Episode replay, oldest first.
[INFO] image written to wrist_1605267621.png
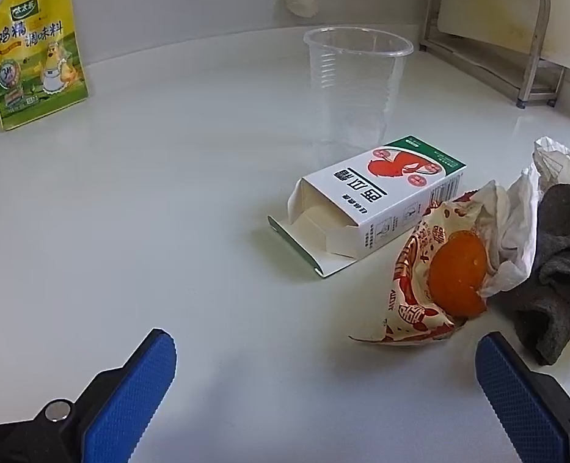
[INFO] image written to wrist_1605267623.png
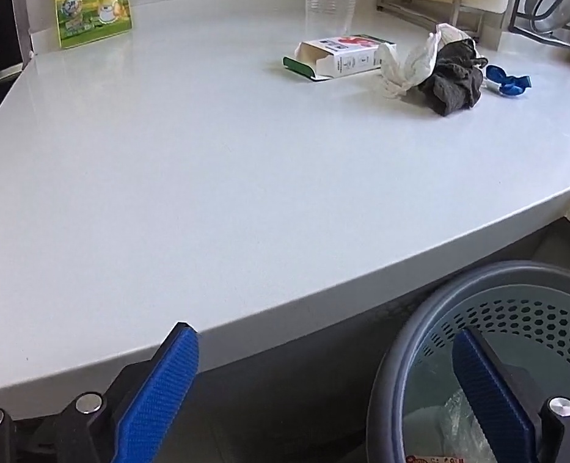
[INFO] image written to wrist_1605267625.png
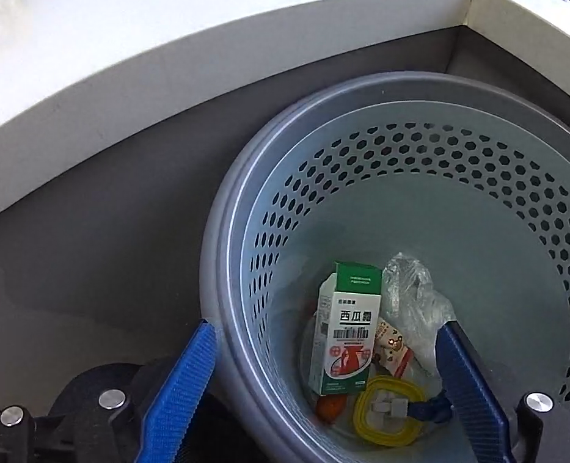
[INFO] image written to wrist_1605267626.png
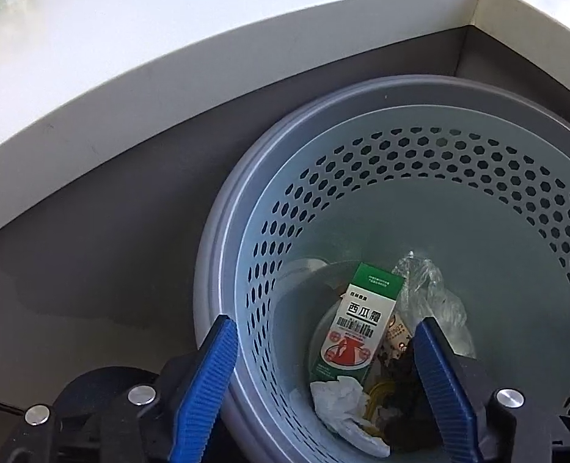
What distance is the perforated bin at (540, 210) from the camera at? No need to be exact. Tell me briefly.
The camera is 9 inches from the perforated bin at (540, 210).
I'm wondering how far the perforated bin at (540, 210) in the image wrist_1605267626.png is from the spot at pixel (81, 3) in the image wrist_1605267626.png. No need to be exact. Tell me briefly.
The distance is about 14 inches.
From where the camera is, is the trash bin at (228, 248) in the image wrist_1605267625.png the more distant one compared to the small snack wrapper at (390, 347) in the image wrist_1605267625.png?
No
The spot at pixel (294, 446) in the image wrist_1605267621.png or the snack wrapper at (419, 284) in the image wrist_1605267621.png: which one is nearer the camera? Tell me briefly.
the spot at pixel (294, 446) in the image wrist_1605267621.png
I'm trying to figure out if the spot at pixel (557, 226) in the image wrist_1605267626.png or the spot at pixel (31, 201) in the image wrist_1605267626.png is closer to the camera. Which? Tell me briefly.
The spot at pixel (31, 201) in the image wrist_1605267626.png is the nearer one.
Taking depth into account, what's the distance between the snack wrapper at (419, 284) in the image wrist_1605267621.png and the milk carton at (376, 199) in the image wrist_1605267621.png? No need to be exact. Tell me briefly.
About 2 inches apart.
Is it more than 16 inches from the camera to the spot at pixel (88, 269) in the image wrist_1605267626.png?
No
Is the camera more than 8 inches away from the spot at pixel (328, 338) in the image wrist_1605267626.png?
Yes
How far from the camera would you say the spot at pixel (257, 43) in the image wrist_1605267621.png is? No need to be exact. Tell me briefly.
Depth: 18 inches.
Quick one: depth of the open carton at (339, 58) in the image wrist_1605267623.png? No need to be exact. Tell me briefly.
Roughly 13 inches from the viewpoint.
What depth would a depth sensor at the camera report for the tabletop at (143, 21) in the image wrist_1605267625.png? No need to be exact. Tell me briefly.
Maybe 6 inches.
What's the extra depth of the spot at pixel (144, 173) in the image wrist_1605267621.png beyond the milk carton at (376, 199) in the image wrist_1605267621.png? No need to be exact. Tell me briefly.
The spot at pixel (144, 173) in the image wrist_1605267621.png is 3 inches farther back.
